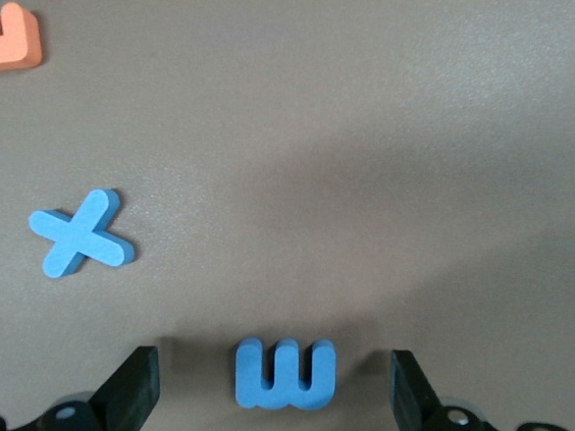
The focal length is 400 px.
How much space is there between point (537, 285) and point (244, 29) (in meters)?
0.147

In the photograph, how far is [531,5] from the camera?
0.467 ft

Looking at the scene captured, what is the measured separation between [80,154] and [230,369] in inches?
3.96

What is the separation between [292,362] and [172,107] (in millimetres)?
105

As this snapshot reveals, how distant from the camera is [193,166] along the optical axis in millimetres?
150

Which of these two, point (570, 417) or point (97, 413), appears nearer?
point (97, 413)

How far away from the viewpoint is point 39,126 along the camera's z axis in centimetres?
15.2

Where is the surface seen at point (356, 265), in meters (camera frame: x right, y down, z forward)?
(0.026, 0.019, 0.149)

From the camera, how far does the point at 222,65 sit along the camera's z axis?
5.83 inches

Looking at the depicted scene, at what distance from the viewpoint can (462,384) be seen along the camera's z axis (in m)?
0.150

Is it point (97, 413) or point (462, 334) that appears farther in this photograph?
point (462, 334)

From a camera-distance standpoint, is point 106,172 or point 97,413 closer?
point 97,413

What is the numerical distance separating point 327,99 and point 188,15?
6.0cm

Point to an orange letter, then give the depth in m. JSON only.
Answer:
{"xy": [3, 38], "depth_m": 0.143}

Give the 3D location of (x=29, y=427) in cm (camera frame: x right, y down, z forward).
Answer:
(-6.9, 5.7, 10.6)

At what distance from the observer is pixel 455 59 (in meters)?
0.144

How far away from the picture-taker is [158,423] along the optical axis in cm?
15.6

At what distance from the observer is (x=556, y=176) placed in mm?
145
